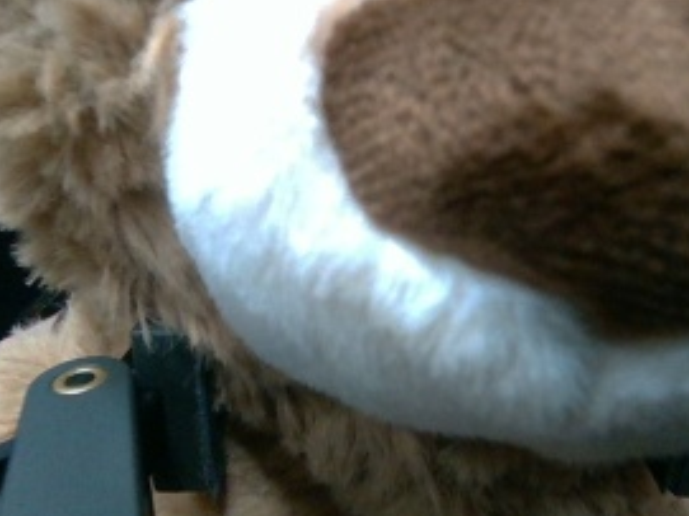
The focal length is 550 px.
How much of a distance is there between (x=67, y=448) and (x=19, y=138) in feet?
0.12

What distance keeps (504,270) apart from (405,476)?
3.6 centimetres

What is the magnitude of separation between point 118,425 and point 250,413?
18 millimetres

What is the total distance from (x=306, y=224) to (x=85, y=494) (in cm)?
3.5

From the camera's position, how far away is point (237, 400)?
2.97 inches

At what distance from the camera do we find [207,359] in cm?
7.3

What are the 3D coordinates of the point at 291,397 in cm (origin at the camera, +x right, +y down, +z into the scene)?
(-0.7, 1.8, 7.3)

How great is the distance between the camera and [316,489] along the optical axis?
76 millimetres

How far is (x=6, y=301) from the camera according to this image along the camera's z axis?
1332 mm

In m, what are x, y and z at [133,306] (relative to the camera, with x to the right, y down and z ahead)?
(-0.028, 0.006, 0.074)

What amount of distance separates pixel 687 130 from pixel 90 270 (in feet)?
0.22

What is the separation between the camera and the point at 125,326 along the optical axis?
0.07 meters

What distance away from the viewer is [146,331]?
74mm

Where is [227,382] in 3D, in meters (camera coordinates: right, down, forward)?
(-0.016, 0.017, 0.075)

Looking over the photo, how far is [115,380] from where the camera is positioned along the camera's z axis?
0.231ft

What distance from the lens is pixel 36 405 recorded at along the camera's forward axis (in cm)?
6.7

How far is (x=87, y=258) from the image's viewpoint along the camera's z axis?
7.3 centimetres
